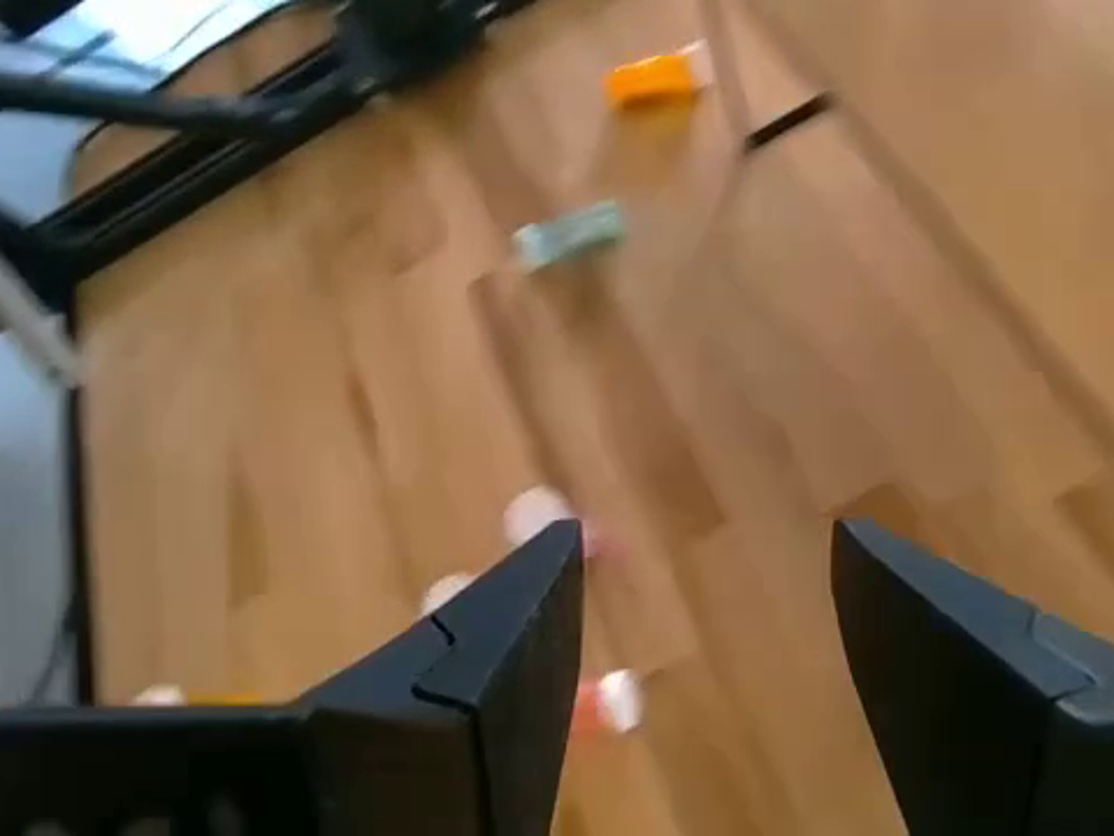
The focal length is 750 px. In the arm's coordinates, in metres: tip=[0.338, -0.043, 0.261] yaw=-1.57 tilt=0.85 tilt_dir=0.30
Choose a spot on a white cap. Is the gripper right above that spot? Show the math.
White cap: pixel (620, 693)
Spot straight below the gripper: (861, 699)
Gap right in the picture ≈ -0.115 m
Gap up in the picture ≈ 0.005 m
Picture right, in the arm's axes = (cos(yaw), sin(yaw)) = (cos(-1.57), sin(-1.57)) = (0.001, -1.000)
Picture up, in the arm's axes = (-sin(yaw), cos(yaw)) = (1.000, 0.001)
Move = gap right * picture right + gap up * picture up = -0.115 * (0.001, -1.000) + 0.005 * (1.000, 0.001) = (0.005, 0.115) m
Goal = tip + move = (0.338, -0.043) + (0.005, 0.115) = (0.343, 0.072) m
Length of the move = sqrt(0.005^2 + 0.115^2) = 0.115 m
Lined up (within 0.02 m)? 0.115 >= 0.02, so no
